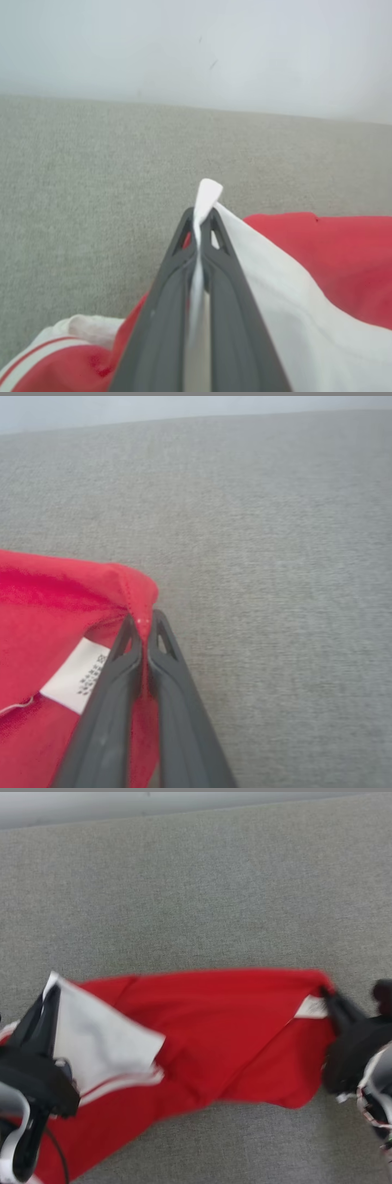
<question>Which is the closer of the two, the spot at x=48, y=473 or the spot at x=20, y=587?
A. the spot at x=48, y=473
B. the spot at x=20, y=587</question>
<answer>B.</answer>
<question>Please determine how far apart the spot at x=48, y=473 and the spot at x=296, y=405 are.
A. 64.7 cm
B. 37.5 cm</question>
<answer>B.</answer>
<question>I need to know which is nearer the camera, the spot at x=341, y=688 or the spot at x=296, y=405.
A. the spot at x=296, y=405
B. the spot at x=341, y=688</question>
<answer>B.</answer>
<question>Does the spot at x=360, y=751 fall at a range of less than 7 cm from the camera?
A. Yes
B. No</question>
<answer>B.</answer>
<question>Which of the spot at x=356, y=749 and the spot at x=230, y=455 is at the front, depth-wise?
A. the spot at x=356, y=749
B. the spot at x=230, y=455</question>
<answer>A.</answer>
